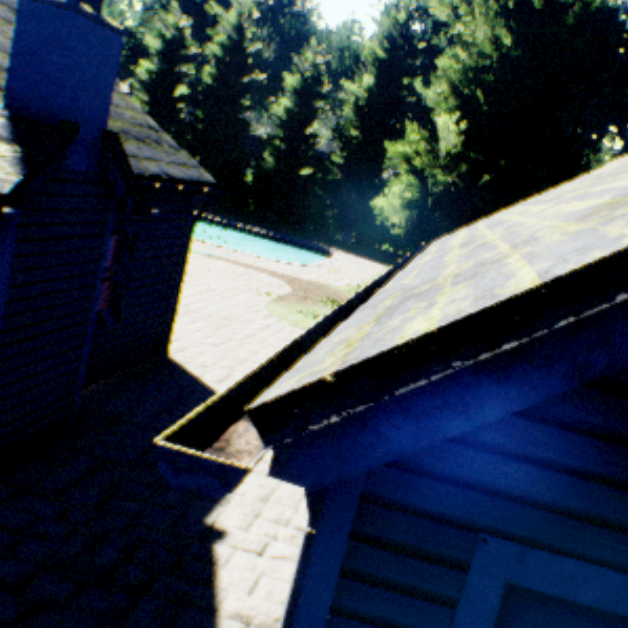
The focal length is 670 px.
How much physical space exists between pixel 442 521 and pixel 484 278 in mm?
972

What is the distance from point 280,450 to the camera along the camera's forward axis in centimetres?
212

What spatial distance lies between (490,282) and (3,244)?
631cm

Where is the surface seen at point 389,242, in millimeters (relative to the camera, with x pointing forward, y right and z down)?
(48781, 5767, -5213)

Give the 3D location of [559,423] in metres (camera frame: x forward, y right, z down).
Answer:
(2.42, 0.93, 0.41)

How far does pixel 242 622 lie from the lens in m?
6.46

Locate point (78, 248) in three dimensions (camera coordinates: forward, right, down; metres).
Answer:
(8.76, -2.76, -0.79)

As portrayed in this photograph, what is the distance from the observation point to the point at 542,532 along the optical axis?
2.49 metres

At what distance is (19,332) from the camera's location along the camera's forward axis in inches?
319

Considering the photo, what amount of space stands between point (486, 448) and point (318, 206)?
1740 inches

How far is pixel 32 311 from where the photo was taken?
823cm

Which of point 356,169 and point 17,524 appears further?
point 356,169

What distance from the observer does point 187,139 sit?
4724cm

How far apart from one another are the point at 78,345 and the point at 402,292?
669cm

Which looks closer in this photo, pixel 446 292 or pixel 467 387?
pixel 467 387

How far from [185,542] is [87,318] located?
341 centimetres

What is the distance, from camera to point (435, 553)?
2.60m

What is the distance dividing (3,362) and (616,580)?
23.4 feet

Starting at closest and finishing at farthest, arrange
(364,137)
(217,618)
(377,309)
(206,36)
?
(377,309), (217,618), (364,137), (206,36)

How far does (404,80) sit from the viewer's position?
45.9 m

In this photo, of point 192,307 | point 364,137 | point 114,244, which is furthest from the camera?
point 364,137

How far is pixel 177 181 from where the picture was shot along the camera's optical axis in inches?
465

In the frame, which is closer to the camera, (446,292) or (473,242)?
(446,292)
